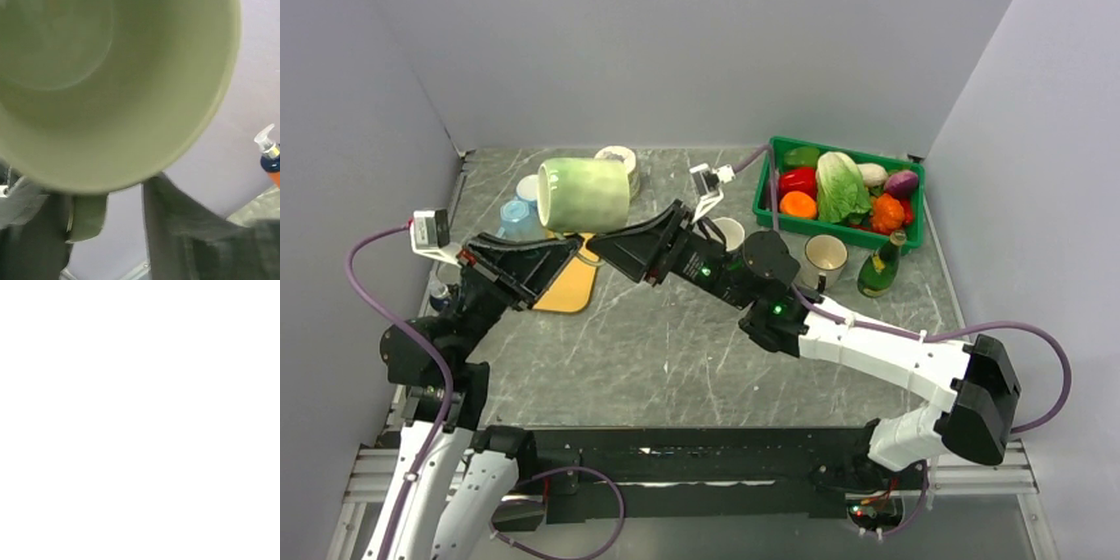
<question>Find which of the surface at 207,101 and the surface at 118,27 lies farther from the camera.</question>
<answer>the surface at 118,27</answer>
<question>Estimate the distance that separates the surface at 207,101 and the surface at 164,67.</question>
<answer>0.031 m</answer>
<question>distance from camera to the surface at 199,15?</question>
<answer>0.111 m</answer>
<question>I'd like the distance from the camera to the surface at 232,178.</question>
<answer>0.705 m</answer>
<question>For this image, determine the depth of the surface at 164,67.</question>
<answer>0.133 m</answer>
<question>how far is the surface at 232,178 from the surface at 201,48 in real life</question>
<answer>0.625 m</answer>
